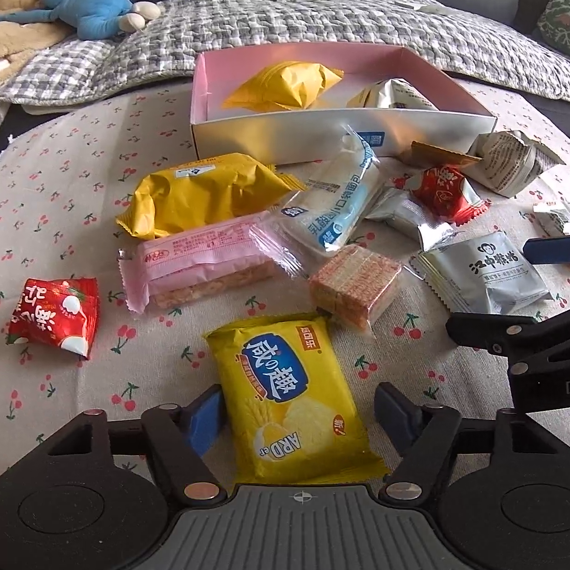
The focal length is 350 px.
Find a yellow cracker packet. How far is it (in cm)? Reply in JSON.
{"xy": [297, 424], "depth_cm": 13.1}
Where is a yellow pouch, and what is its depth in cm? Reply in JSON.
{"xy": [289, 84], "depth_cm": 24.5}
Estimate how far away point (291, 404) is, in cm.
13.6
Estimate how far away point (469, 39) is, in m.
0.37
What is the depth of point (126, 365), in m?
0.17
